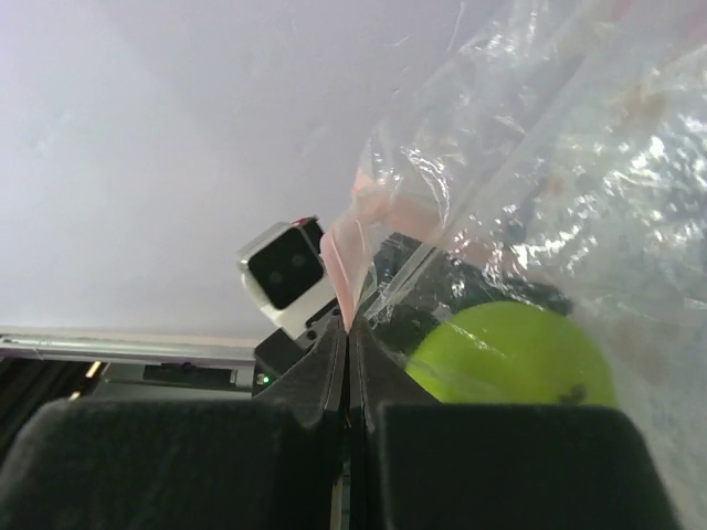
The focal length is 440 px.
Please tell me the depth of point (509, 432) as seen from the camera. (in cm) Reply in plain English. The range from the camera to point (509, 432) is 3.3 cm.
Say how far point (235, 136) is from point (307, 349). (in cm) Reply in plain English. The vector from point (235, 136) to point (307, 349) has a length of 46.0 cm.
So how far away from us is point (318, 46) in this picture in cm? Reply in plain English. The camera is separated from point (318, 46) by 54.2 cm.
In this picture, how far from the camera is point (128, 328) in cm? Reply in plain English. From the lens, point (128, 328) is about 86.1 cm away.
